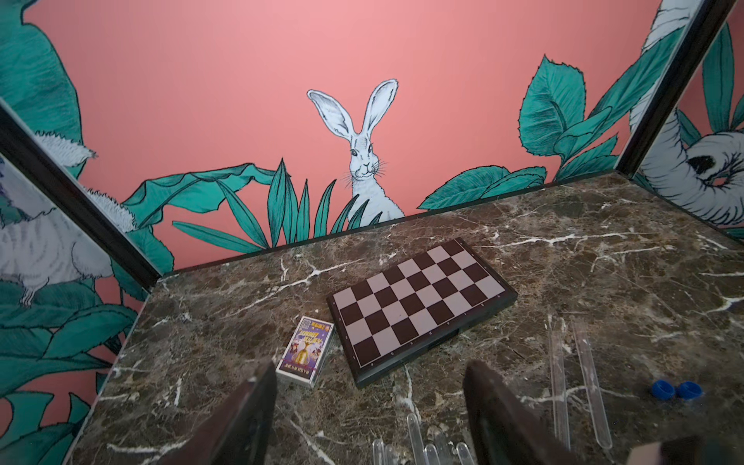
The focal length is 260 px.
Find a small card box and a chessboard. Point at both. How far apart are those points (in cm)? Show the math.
Small card box: pixel (300, 364), depth ≈ 38.7 cm
Chessboard: pixel (409, 307), depth ≈ 41.9 cm
Gap in the image plane ≈ 18.0 cm
Depth gap = 41.9 − 38.7 = 3.2 cm
Straight-line distance = √(gap in the image plane² + depth gap²) = √(18.0² + 3.2²) = 18.3 cm
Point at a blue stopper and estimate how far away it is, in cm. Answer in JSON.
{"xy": [662, 390], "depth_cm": 31.1}
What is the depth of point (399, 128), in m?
0.530
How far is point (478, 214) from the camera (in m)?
0.600
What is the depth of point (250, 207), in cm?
56.1
